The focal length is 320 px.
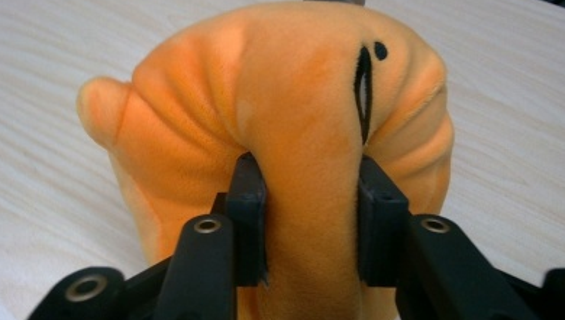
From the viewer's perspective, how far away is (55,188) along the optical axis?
16.9cm

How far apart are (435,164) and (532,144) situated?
13.4 cm

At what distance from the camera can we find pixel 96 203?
16.7 cm

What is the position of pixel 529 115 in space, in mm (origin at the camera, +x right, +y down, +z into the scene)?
(163, -30, 209)

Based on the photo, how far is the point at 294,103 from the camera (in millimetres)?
82

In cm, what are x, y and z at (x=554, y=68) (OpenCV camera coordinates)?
(19.5, -6.6, 22.9)

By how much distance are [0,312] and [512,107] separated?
0.309 m

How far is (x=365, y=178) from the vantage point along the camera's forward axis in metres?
0.083

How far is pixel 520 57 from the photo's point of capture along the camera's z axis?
23.2 cm

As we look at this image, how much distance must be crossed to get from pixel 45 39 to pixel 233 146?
0.665 ft

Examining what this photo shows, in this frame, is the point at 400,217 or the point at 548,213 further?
the point at 548,213

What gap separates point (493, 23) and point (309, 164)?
0.830 feet

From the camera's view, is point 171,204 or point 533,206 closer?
point 171,204

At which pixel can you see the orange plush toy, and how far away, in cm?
(280, 119), 8.4 cm

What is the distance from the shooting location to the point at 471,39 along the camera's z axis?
237 mm

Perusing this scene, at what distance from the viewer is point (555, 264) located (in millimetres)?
168

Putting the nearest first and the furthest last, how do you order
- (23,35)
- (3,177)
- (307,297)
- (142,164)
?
(307,297) < (142,164) < (3,177) < (23,35)

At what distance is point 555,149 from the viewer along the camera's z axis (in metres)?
0.199
